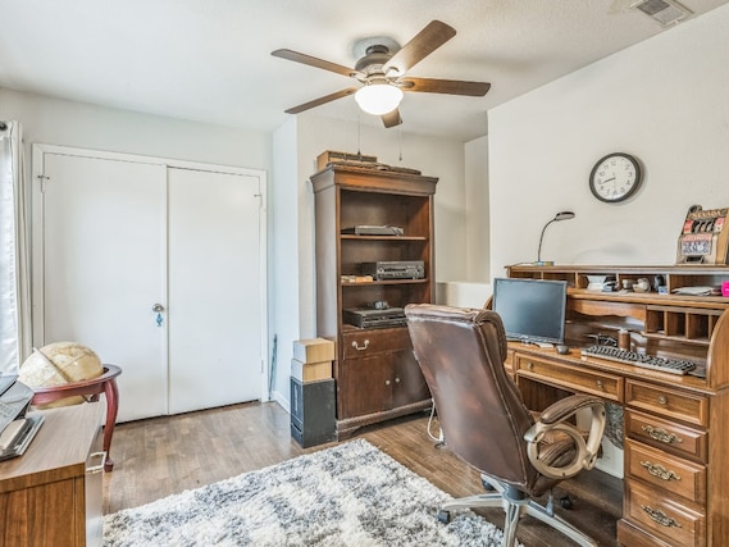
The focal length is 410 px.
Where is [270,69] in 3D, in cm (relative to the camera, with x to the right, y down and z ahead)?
(-62, -135, 275)

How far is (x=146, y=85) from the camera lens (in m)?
2.98

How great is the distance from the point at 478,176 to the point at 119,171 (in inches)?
131

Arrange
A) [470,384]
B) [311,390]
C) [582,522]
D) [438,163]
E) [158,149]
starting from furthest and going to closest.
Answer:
[438,163], [158,149], [311,390], [582,522], [470,384]

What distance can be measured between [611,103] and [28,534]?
3.35 metres

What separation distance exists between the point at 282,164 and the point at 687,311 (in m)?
3.24

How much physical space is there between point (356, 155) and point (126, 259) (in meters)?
2.11

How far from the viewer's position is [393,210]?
3895 mm

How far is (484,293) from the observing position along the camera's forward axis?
11.4 ft

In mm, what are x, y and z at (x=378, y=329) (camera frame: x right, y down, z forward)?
(117, 456, 3340)

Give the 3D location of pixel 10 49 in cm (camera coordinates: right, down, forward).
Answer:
(-210, -133, 250)

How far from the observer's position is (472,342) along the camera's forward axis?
159cm

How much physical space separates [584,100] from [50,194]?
13.0ft

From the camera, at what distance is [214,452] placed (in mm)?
2925

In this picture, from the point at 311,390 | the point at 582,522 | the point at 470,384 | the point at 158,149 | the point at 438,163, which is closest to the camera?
the point at 470,384

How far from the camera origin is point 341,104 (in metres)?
3.37

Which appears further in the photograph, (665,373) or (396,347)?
(396,347)

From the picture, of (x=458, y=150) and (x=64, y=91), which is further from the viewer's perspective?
(x=458, y=150)

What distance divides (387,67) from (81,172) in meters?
2.66

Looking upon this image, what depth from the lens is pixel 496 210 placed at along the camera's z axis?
338cm

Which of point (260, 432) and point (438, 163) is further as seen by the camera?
point (438, 163)

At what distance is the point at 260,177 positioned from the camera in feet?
13.2

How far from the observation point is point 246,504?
2.25 metres
